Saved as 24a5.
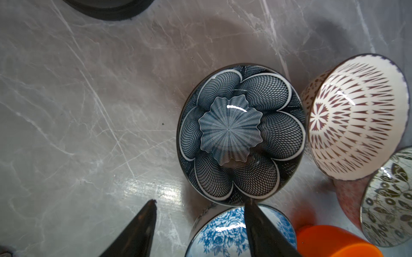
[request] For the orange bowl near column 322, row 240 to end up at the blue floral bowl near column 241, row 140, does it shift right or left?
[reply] left
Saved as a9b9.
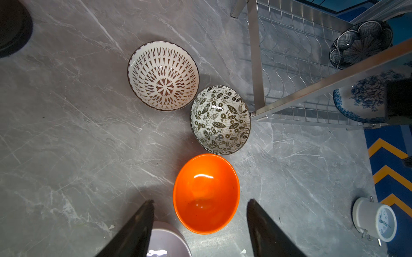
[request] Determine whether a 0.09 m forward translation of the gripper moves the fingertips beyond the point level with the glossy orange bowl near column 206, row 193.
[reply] no
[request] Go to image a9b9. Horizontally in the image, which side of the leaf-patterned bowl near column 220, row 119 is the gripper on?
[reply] left
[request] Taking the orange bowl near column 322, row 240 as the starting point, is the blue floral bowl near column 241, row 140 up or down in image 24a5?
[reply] up
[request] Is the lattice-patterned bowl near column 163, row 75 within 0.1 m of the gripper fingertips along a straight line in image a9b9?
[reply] no
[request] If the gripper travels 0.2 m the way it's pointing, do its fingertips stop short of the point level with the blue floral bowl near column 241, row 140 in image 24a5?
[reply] no
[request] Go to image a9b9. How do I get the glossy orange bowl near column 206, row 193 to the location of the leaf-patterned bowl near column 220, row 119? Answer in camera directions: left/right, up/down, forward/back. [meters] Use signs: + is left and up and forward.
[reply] (-0.031, 0.128, 0.038)
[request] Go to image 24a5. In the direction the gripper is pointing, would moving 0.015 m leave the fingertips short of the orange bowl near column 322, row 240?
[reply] yes
